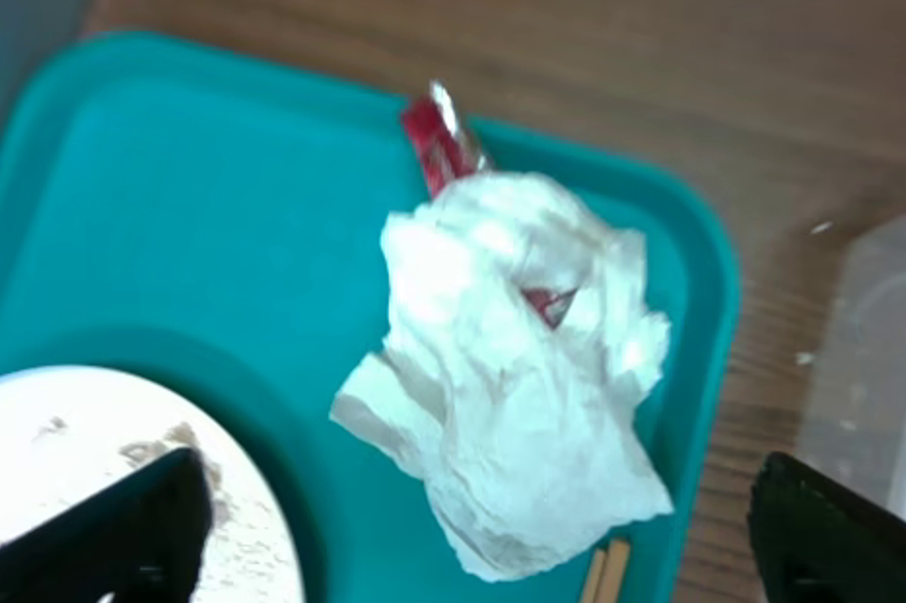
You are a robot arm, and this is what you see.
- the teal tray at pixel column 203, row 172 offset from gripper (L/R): 11.8 centimetres left
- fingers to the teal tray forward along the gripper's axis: 18.6 centimetres
